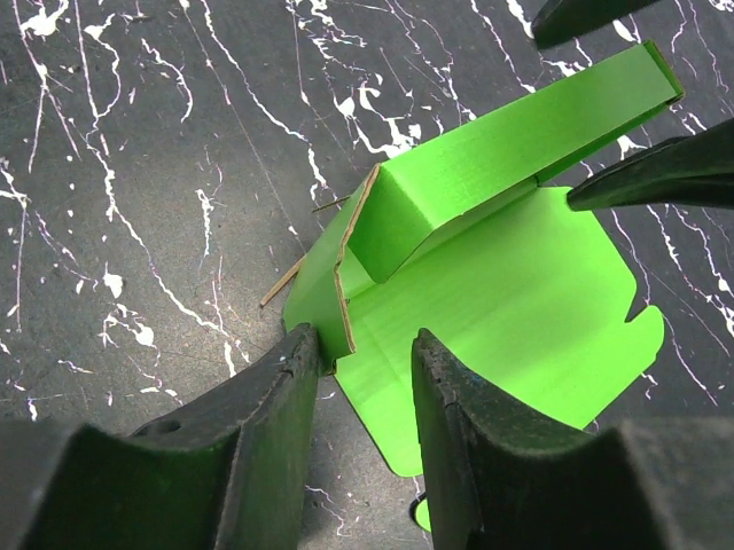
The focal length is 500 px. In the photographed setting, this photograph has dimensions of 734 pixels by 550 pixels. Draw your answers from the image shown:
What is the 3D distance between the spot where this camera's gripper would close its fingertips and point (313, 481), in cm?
6.8

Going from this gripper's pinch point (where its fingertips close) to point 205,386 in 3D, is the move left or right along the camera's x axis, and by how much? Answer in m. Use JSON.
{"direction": "left", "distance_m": 0.057}

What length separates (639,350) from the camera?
0.791 feet

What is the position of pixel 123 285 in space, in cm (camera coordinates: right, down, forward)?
(-8.8, 0.4, 17.9)

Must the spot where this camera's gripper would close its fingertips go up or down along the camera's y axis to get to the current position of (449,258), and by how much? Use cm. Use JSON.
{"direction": "up", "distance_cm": 2.6}

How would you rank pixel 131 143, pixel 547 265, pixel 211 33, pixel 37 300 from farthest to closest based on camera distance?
pixel 547 265
pixel 211 33
pixel 131 143
pixel 37 300

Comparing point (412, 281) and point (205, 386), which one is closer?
point (205, 386)

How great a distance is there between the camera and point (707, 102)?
0.31 metres

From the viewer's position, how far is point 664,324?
0.824 ft

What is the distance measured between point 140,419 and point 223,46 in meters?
0.16

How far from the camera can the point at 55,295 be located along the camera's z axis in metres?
0.17

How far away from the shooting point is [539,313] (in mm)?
228

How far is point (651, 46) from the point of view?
17.7cm

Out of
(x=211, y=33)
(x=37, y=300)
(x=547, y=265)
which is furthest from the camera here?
(x=547, y=265)

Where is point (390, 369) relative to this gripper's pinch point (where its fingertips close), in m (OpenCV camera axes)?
(0.011, 0.019, 0.051)

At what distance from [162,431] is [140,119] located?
0.531ft

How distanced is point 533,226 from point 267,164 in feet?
0.42

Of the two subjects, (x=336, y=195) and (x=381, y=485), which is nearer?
(x=381, y=485)

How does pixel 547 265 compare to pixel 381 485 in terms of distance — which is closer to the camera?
pixel 381 485

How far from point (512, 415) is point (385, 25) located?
0.22 meters

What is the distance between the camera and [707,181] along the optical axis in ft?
0.48

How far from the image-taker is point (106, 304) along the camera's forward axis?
0.18m

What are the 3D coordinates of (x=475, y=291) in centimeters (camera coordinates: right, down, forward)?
(4.8, 0.7, 22.1)

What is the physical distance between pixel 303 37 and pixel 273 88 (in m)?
0.03

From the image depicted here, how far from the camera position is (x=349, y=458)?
18.7cm

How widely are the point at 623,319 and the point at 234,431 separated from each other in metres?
0.22

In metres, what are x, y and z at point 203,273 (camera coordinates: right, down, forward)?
(-0.062, -0.001, 0.189)
